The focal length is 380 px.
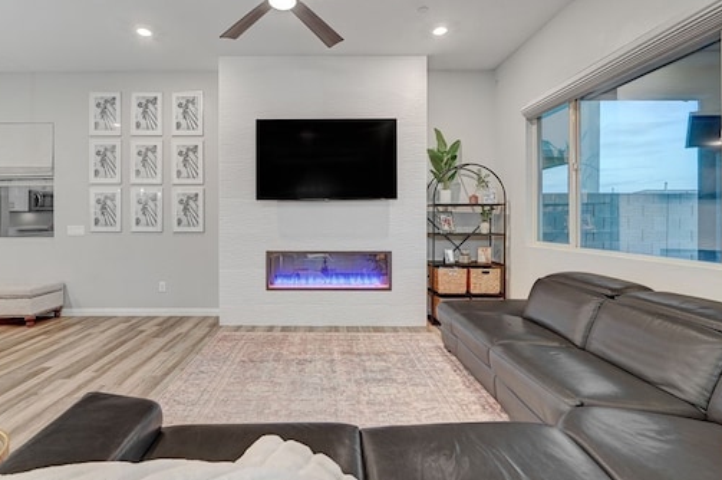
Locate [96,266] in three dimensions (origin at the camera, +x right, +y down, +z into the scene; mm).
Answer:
(-3352, 333, 4481)

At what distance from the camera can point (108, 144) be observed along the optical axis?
4385mm

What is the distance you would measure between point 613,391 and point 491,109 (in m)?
3.88

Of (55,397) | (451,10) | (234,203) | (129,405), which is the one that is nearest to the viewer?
(129,405)

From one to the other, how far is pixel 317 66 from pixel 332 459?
3952 millimetres

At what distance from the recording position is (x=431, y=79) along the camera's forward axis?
4.77 m

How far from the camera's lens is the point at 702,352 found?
178cm

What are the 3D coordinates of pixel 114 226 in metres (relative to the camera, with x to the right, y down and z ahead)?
(-3.12, -0.17, 4.46)

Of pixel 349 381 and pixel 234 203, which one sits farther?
pixel 234 203

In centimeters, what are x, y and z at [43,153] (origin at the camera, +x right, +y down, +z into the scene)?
(-402, -110, 434)

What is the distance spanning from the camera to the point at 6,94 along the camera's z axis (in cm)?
424

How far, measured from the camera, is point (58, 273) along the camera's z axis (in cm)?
443

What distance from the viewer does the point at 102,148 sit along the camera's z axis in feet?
14.4

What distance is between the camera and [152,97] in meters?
4.41

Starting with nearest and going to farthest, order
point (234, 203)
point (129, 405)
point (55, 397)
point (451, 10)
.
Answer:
point (129, 405) < point (55, 397) < point (451, 10) < point (234, 203)

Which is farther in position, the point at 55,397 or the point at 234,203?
the point at 234,203

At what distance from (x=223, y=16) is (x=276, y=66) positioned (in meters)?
0.91

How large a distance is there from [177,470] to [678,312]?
2.29 meters

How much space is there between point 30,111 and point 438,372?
557 centimetres

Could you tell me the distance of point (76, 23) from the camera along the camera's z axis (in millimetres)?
3178

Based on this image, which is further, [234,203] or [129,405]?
[234,203]

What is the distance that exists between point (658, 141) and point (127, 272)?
5.38 meters

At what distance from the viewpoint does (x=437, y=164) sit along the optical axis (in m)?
4.58
